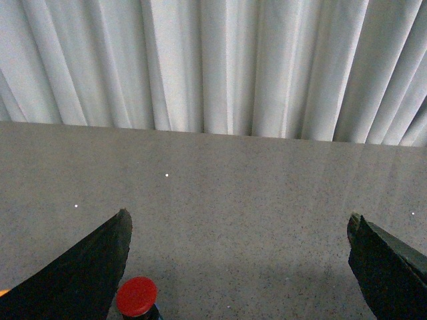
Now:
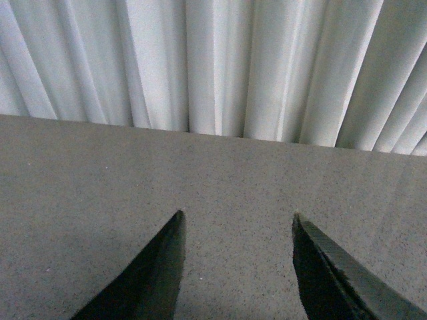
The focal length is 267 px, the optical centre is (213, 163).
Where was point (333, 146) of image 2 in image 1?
[331, 140]
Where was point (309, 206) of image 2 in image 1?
[312, 187]
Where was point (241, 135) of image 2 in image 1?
[250, 134]
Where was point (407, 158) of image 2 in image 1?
[396, 148]
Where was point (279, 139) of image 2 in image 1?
[283, 136]
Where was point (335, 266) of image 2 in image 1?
on the gripper
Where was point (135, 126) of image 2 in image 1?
[157, 129]
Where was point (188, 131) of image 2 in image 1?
[203, 131]
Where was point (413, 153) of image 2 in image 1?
[400, 143]
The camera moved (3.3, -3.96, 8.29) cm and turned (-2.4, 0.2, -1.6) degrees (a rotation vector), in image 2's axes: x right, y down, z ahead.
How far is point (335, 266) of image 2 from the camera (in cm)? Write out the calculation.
Match in image 1: it moves with the camera, so can't triangulate
Depth by eye ≈ 6.9 cm
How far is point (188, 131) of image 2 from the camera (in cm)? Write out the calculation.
Match in image 1: (203, 131)
Lens distortion: small
Without the rotation = (203, 131) rotated by (2.4, -0.2, 1.6) degrees = (203, 119)
Shift in x = 203 − 188 = 15 px
Pixels from centre = 203 − 213 = -10 px
Depth = (focal length × move right − pixels from centre × move ahead) ÷ shift = (267 × 3.3 − (-10) × 8.29) ÷ 15 = (881.1 − (-82.9)) ÷ 15 = 964 ÷ 15 = 64.3 cm
